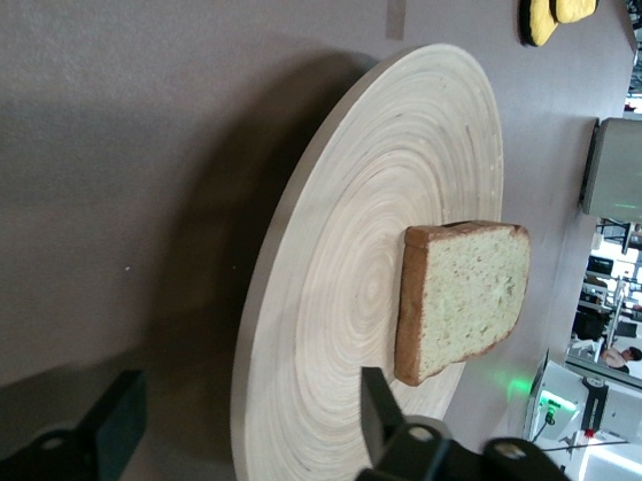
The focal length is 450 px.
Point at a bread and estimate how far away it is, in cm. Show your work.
Location: (465, 269)
Endpoints: (457, 361), (469, 223)
Span in pixels = √((469 - 457)² + (361 - 223)²) = 139 px
Actual span ≈ 10.8 cm
Depth = focal length × actual span / span in pixels = 450 × 10.8 / 139 = 35.0 cm
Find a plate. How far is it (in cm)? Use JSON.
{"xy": [407, 153], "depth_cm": 27.4}
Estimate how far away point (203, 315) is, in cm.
19.4
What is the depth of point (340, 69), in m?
0.239
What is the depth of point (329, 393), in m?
0.266
